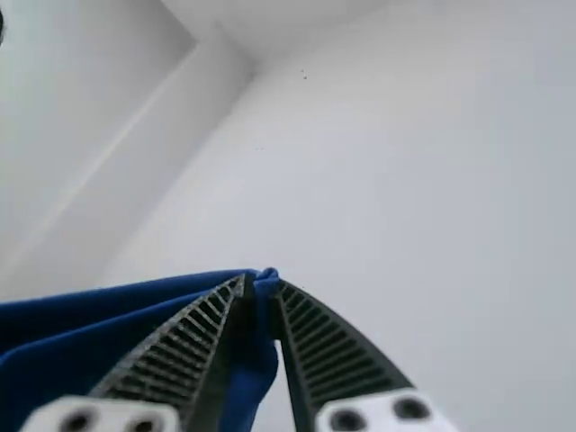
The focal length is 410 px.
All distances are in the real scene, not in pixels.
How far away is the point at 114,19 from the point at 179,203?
1.296 ft

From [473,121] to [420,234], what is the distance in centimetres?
12.6

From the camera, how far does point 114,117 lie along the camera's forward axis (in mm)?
779

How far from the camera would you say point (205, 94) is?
813mm

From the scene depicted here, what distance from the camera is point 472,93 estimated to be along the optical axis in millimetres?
404

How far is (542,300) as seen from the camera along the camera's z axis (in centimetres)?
25.1

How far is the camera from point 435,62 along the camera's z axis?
47.4 centimetres

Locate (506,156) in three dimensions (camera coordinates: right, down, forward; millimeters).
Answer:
(181, -45, 333)

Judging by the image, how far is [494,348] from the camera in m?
0.251

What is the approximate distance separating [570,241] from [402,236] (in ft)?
0.390

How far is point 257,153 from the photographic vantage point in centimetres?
61.6

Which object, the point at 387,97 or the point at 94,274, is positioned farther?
the point at 94,274

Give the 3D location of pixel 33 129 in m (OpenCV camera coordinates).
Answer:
(-0.428, -0.141, 0.705)

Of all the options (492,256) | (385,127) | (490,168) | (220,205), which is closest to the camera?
(492,256)

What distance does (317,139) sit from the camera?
0.533 metres

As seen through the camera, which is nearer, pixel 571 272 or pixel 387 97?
pixel 571 272

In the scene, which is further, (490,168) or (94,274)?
(94,274)

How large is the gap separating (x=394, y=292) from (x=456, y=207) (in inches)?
3.42

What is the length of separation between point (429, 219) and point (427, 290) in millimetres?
66

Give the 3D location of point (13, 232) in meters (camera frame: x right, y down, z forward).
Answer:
(-0.447, 0.036, 0.682)

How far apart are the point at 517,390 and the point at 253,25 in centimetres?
74.4

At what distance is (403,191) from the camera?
380 millimetres

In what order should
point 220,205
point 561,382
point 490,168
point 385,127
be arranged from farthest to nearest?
point 220,205 → point 385,127 → point 490,168 → point 561,382
